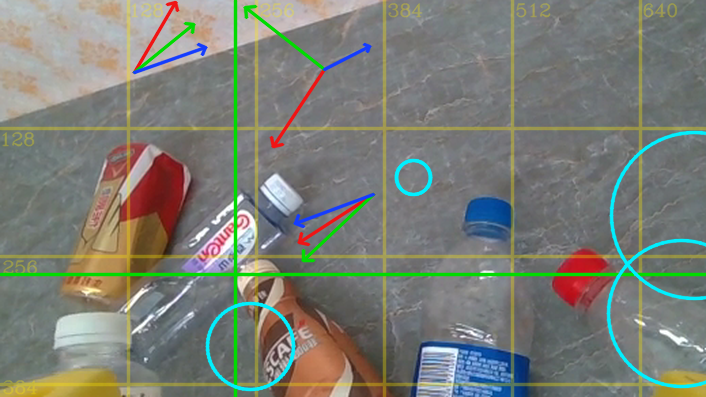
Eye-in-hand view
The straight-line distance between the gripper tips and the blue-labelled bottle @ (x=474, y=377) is 198 mm.
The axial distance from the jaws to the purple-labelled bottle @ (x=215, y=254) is 264 mm.
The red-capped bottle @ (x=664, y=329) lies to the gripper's right.
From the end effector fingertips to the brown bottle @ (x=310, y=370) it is 229 mm.
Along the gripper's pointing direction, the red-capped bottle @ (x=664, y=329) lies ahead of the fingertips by 141 mm.
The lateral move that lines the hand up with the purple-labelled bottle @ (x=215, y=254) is 124 mm to the left.
